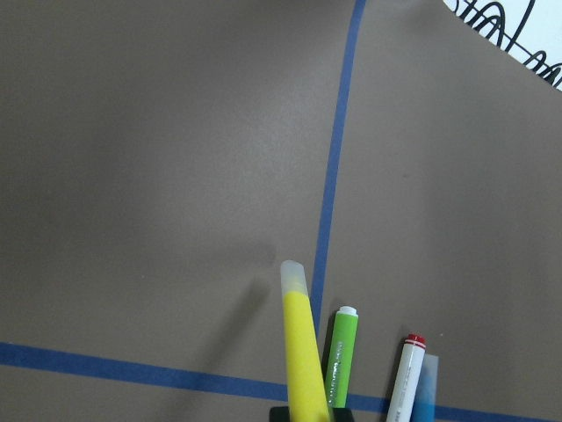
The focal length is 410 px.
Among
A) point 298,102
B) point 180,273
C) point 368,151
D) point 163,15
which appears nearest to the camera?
point 180,273

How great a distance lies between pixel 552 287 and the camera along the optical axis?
42.4 centimetres

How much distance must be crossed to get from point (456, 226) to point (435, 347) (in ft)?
0.364

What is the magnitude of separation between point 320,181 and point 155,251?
0.133 metres

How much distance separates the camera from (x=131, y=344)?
0.740 feet

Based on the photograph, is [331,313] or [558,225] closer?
[331,313]

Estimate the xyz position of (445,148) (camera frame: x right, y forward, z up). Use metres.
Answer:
(0.156, 0.388, 0.061)

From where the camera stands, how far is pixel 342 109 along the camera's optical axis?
336 millimetres

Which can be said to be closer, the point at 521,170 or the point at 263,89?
the point at 263,89

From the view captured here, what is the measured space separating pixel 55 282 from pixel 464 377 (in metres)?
0.315

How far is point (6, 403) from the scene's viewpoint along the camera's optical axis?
19.4 centimetres

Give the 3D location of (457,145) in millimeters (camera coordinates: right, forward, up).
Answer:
(172, 397, 65)

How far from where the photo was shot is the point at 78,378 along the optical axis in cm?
21.0

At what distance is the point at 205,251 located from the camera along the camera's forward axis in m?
0.256

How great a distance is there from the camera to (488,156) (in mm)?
417

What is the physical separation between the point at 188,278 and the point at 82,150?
0.096 metres

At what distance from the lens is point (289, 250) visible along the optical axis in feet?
0.935

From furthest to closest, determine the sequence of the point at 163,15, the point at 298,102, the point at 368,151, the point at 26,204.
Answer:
1. the point at 368,151
2. the point at 298,102
3. the point at 163,15
4. the point at 26,204

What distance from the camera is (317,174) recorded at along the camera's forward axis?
0.310 m

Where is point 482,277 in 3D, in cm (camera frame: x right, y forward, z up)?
(18.6, 37.5, -6.0)

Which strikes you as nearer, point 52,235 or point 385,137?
point 52,235

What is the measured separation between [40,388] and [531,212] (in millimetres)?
459

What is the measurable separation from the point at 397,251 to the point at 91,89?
249mm
